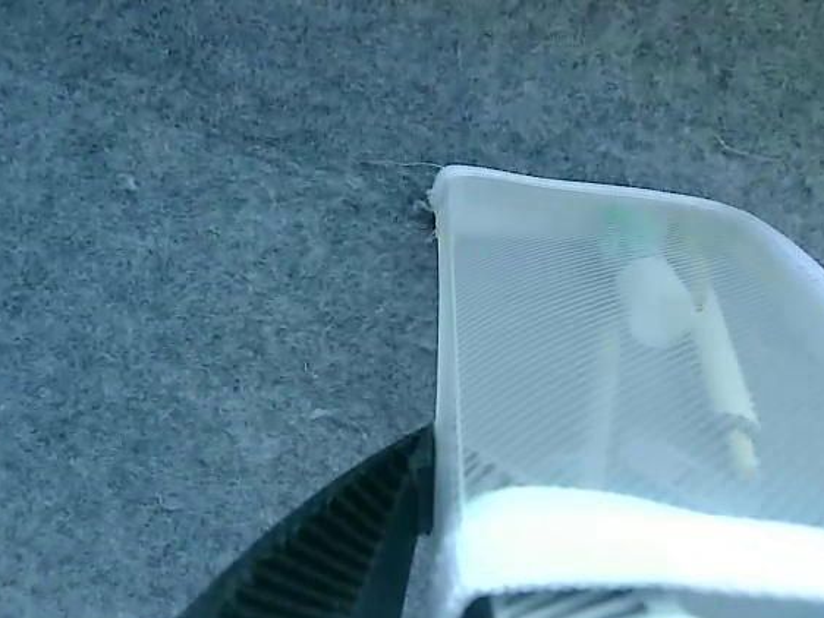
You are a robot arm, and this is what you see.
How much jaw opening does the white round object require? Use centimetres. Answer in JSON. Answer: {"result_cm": 2.4}
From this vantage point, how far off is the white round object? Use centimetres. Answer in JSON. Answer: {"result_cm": 24.9}
